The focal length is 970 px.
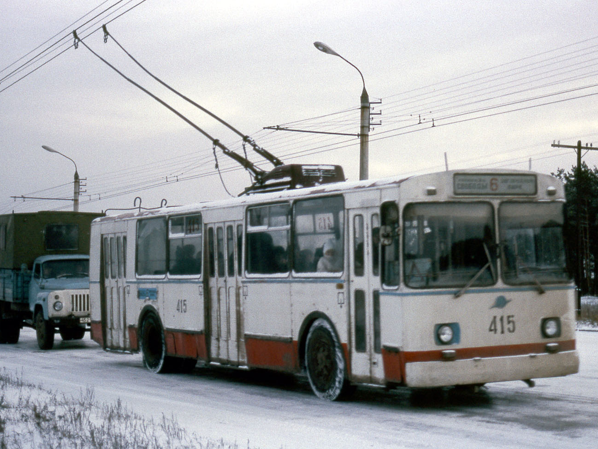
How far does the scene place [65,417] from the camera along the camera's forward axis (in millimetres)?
9782

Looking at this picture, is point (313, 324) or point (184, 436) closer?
point (184, 436)

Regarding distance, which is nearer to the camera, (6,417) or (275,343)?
(6,417)

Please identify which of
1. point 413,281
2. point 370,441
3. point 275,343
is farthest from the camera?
point 275,343

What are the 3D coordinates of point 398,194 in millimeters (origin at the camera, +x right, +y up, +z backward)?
(1083, 326, -10499)

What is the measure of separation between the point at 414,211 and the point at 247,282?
3.74 metres

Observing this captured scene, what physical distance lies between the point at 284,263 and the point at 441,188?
290 centimetres

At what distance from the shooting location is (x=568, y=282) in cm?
1101

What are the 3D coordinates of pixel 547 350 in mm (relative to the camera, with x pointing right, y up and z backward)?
(2765, -1401, -10722)

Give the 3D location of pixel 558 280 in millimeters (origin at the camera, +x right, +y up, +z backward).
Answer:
(2944, -639, -10945)

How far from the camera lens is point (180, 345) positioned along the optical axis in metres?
15.4

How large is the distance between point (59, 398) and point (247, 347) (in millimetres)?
2697

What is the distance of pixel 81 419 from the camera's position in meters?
9.61

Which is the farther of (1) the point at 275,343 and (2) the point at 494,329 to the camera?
(1) the point at 275,343

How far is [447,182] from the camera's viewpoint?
416 inches

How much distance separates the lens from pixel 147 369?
16.7m

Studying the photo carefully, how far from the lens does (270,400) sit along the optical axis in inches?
477

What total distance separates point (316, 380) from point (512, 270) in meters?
2.83

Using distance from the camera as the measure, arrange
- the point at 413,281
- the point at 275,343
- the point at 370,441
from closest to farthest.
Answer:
1. the point at 370,441
2. the point at 413,281
3. the point at 275,343

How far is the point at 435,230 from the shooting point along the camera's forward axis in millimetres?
10469

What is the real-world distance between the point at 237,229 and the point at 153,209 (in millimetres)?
3208

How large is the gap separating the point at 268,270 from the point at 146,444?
202 inches

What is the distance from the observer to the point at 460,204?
1063 cm
